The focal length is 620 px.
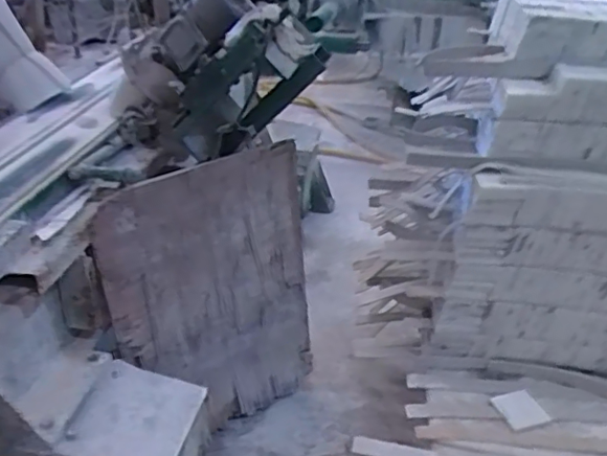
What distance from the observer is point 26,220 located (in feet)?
3.979

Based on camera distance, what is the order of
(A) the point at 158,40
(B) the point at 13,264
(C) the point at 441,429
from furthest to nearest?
(A) the point at 158,40 > (C) the point at 441,429 > (B) the point at 13,264

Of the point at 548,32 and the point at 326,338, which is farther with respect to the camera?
the point at 326,338

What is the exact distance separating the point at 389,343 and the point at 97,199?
35.06 inches

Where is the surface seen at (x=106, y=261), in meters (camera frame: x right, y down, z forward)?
(-0.437, 0.075, 1.365)

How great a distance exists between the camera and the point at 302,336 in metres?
1.793

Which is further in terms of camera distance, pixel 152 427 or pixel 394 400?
pixel 394 400

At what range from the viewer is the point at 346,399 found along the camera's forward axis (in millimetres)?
1831

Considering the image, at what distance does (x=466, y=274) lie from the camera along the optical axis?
1.472 m

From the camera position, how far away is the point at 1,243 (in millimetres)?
1121

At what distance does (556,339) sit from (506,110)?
58.5cm

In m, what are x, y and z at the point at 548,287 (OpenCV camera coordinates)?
(0.584, 0.141, 1.466)

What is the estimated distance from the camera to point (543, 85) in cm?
140.8

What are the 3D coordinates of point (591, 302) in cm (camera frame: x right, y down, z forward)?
(68.7, 17.8, 146.9)

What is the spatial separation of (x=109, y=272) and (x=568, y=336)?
3.645ft

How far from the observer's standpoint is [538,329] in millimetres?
1532

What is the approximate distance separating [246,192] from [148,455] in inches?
25.38

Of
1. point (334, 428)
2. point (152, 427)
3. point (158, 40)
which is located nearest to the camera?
point (152, 427)

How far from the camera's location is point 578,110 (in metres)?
1.364

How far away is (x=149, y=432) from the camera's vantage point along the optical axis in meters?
1.269

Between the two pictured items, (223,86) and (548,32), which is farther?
(223,86)

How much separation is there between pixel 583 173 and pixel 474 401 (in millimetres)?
592

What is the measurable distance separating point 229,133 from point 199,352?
0.566m
